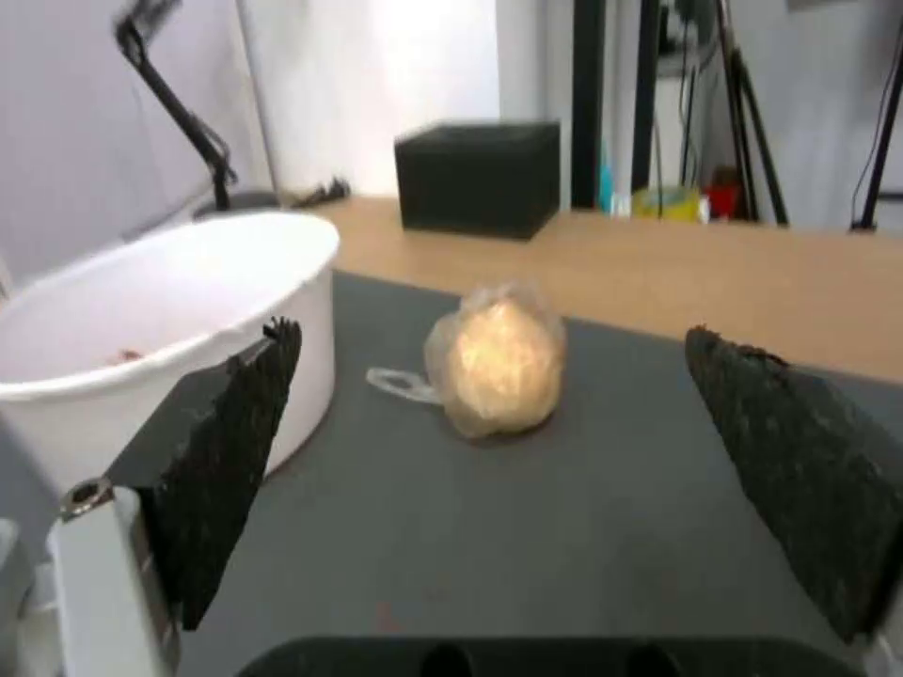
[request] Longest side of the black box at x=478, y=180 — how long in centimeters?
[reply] Roughly 22.4cm.
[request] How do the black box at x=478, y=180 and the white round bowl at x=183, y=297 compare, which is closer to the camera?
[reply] the white round bowl
